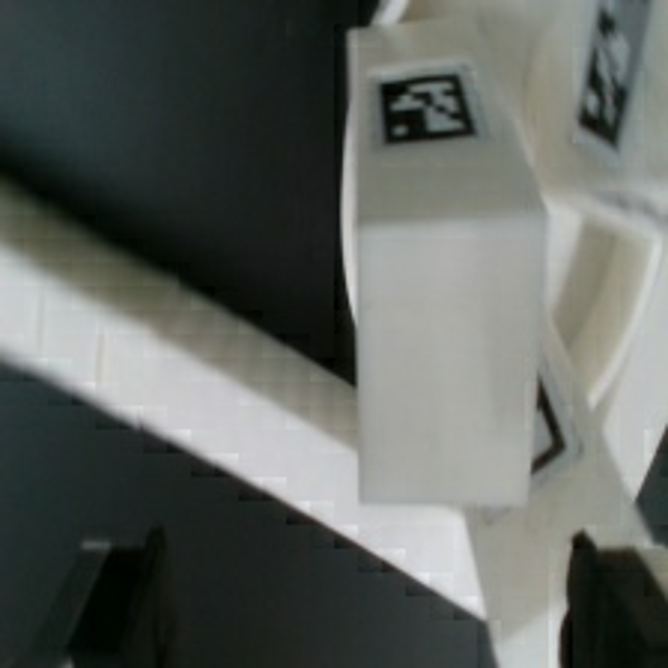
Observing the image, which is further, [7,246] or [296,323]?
[296,323]

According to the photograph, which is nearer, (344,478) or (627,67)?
(627,67)

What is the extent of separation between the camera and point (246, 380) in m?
0.16

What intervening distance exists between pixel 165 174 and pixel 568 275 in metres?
0.15

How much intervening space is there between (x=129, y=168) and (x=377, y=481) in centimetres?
12.8

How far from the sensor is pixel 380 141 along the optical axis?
0.10 meters

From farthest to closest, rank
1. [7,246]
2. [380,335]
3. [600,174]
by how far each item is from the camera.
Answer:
[7,246], [600,174], [380,335]

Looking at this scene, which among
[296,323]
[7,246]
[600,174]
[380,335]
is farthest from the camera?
[296,323]

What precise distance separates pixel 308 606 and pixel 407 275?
15.6cm

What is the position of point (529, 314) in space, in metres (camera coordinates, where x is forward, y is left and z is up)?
(0.089, -0.036, 0.001)

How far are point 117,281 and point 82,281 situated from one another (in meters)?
0.01

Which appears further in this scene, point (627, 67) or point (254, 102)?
point (254, 102)

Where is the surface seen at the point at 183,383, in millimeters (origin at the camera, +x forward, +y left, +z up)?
(161, 53, -10)

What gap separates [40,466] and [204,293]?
0.09 metres

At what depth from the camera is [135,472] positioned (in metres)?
0.20

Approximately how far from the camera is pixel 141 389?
16.1 cm

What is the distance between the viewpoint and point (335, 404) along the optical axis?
17.9 cm

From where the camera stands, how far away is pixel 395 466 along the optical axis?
9.7 cm

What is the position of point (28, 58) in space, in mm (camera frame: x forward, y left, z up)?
(169, 111, 55)

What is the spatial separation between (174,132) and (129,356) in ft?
0.16

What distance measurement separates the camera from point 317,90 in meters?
0.17

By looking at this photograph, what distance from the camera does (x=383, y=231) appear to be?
0.09 meters

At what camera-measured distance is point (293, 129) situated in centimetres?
17.3
